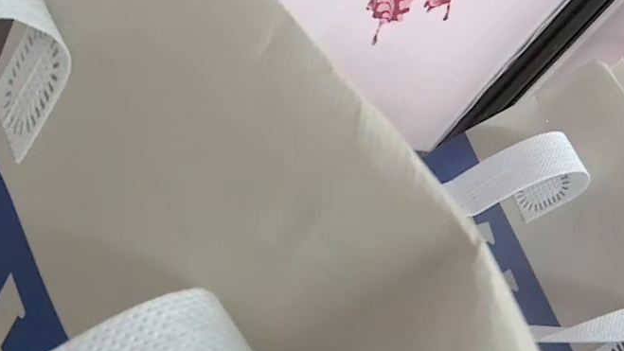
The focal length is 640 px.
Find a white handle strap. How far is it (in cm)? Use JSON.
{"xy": [538, 170], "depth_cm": 30.5}
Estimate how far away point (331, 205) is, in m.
0.103
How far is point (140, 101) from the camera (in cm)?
12.8
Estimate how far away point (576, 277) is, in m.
0.301
